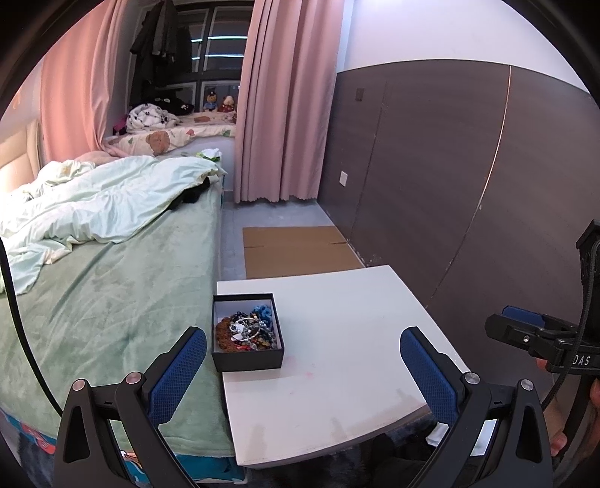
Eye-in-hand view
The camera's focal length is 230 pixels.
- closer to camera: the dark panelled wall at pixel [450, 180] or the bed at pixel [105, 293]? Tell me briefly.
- The bed is in front.
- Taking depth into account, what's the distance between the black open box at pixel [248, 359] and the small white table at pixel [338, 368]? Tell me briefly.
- Somewhere around 148 mm.
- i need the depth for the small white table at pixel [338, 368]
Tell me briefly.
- It's about 346 mm away.
